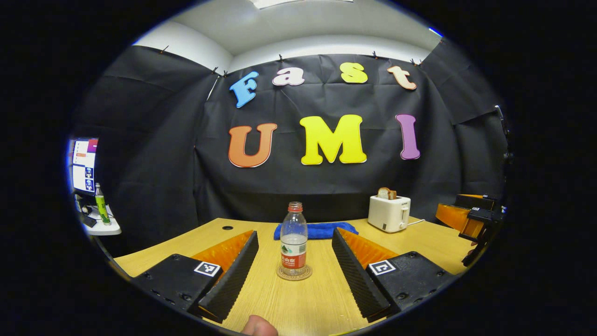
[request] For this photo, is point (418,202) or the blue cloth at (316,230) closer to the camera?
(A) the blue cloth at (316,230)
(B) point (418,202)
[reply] (A)
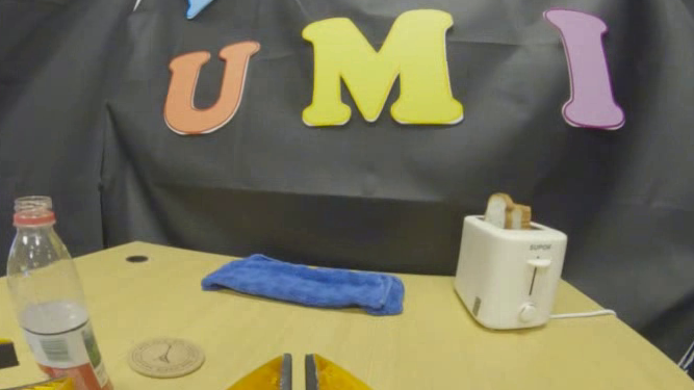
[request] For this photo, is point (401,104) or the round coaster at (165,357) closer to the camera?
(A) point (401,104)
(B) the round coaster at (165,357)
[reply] (B)
